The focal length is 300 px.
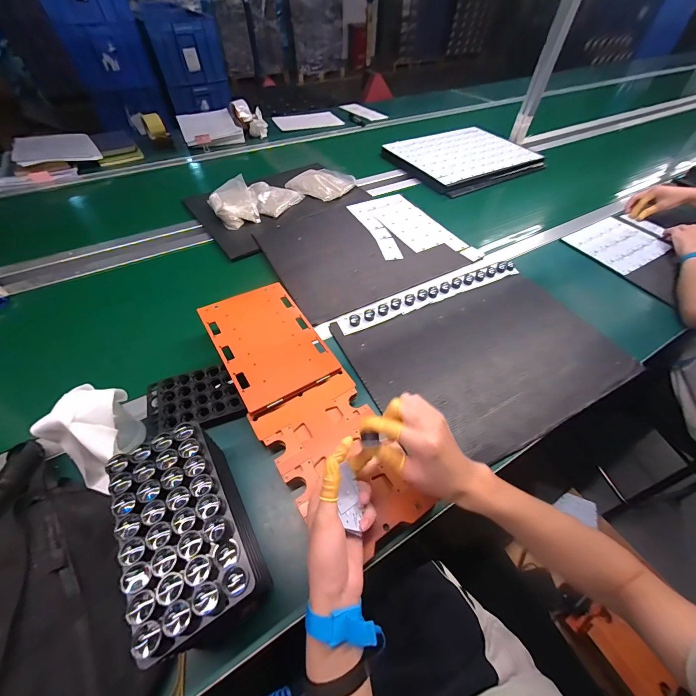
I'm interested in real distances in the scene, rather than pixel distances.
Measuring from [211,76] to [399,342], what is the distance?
228.9cm

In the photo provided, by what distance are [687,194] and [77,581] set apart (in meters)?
1.424

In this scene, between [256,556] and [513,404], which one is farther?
[513,404]

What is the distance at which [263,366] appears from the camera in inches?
19.00

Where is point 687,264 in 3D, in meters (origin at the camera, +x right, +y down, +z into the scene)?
(0.754, -0.185, 0.667)

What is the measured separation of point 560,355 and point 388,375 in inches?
13.01

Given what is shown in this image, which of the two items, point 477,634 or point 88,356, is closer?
point 477,634

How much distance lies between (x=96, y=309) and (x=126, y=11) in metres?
1.956

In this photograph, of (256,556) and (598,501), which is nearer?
(256,556)

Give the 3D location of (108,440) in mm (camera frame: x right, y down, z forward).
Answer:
(-301, 117, 378)

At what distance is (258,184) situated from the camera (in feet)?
2.936

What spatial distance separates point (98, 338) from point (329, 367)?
2.106 ft

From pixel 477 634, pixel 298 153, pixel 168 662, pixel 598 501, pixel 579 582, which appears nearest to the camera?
pixel 168 662

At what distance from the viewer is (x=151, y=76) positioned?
1.790m

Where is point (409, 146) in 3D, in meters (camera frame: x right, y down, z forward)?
(0.224, -0.730, 1.089)

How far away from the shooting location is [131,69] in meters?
1.726

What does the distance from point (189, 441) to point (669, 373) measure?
3.526 ft

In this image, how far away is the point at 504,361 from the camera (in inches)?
21.84

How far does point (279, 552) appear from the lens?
0.378m

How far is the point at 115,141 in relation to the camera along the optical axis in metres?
1.094

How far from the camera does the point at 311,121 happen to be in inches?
53.08

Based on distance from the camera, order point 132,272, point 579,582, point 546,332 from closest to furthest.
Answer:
point 579,582
point 546,332
point 132,272

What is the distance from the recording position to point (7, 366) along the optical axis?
67.4 cm
